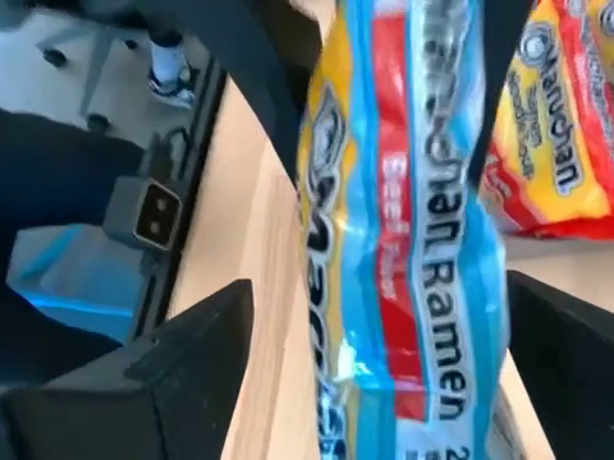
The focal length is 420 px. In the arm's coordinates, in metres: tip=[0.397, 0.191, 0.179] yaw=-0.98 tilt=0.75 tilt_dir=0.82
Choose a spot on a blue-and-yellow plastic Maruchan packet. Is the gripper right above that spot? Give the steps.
Blue-and-yellow plastic Maruchan packet: at (402, 247)
Where the gripper would land: (373, 301)
Gap right in the image ≈ 0.010 m
Gap up in the image ≈ 0.001 m
Image right, in the arm's axes = (cos(yaw), sin(yaw)) = (cos(-0.98), sin(-0.98)) = (0.557, -0.830)
Image up, in the arm's axes = (-sin(yaw), cos(yaw)) = (0.830, 0.557)
Move = gap right × image right + gap up × image up = 0.010 × (0.557, -0.830) + 0.001 × (0.830, 0.557) = (0.006, -0.008) m
New position = tip + move = (0.397, 0.191) + (0.006, -0.008) = (0.403, 0.183) m
Length of the move = √(0.006² + (-0.008)²) = 0.010 m
Lined up (within 0.02 m)? 0.010 < 0.02, so yes
